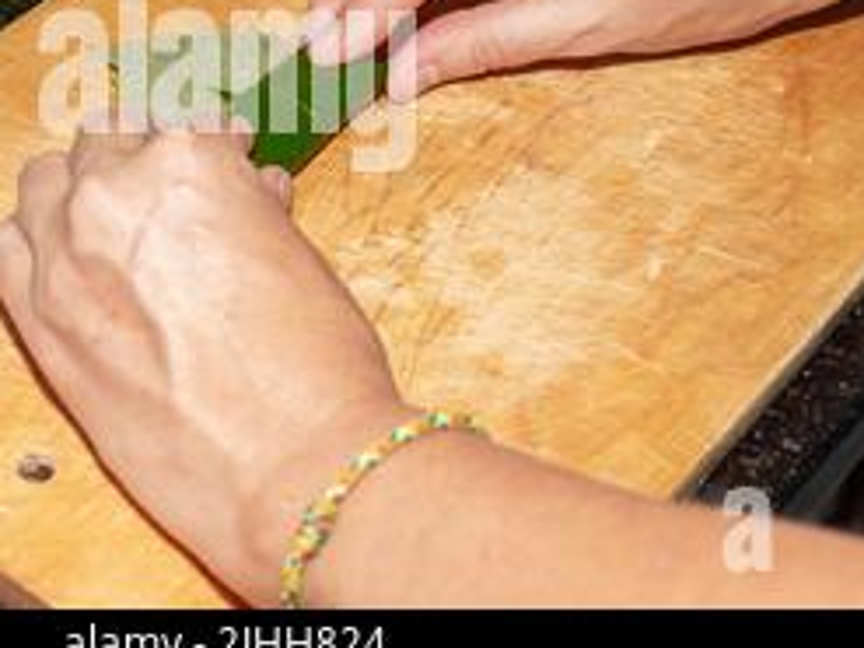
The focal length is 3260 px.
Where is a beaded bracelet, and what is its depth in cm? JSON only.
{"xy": [344, 488], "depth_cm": 80.9}
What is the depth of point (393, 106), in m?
0.968
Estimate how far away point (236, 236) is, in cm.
85.3
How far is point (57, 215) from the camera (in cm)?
87.3
